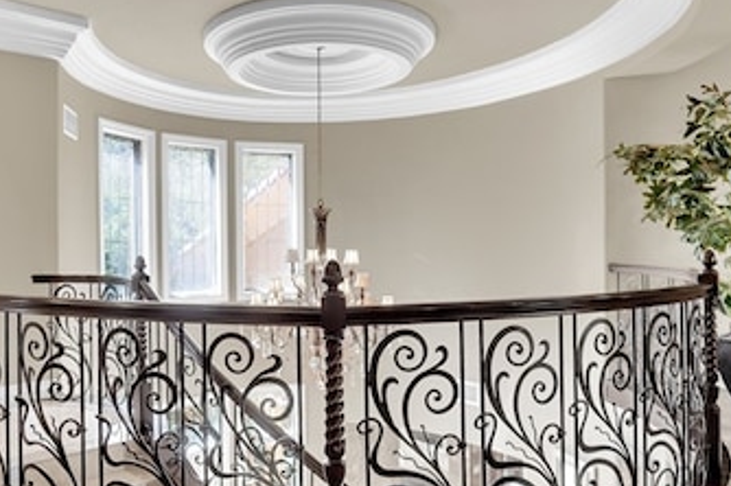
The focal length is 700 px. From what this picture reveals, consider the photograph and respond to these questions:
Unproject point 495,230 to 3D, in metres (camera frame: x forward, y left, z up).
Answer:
(6.99, -1.26, 0.12)

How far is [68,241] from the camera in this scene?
212 inches

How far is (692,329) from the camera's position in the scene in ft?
10.8

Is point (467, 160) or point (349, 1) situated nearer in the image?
point (349, 1)

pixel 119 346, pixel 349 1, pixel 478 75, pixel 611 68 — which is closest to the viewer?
pixel 119 346

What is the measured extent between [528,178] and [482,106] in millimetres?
890

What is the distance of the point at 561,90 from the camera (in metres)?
6.37

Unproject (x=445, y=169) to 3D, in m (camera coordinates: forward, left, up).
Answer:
(7.30, -0.80, 0.76)

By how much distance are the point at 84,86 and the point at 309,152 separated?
2756mm

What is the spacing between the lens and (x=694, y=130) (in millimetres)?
4523

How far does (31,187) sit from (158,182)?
6.43ft

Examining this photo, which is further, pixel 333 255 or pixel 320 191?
pixel 320 191

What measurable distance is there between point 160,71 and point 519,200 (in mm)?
3573

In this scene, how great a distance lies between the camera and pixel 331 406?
231 cm

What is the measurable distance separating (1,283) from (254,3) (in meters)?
2.64

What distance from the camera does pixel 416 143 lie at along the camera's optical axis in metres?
7.47

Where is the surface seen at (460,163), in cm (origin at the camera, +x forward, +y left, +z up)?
(721, -95, 82)

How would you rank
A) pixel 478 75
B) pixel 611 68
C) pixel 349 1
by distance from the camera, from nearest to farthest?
1. pixel 349 1
2. pixel 611 68
3. pixel 478 75

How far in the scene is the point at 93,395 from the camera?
4.78m

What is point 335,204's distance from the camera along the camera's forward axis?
7.83 meters

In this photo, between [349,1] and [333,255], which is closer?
[349,1]

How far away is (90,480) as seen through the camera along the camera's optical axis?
12.3 ft

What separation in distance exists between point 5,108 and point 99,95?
51.8 inches
